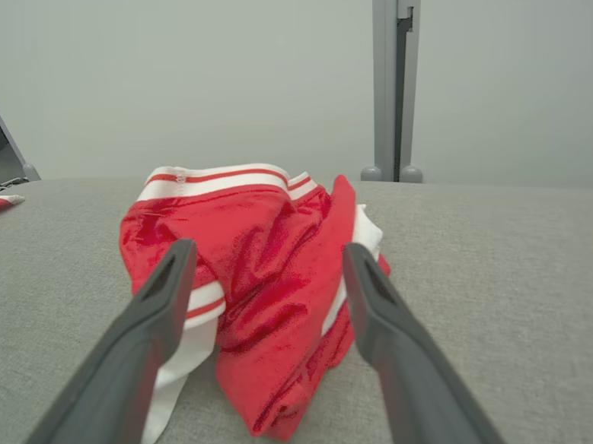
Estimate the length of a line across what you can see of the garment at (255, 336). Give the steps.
True size ≈ 13.7 cm
Edges: (247, 164), (260, 436)
Size in pixels = √((260 - 247)² + (436 - 164)²) = 272 px
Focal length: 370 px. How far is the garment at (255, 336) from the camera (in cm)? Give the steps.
Depth = focal length · true size / size in pixels = 370 · 13.7 / 272 = 18.6 cm
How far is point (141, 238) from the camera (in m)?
0.190
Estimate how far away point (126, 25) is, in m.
0.714
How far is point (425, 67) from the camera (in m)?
0.579
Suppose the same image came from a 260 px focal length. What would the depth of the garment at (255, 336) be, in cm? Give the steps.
Depth = focal length · true size / size in pixels = 260 · 13.7 / 272 = 13.1 cm
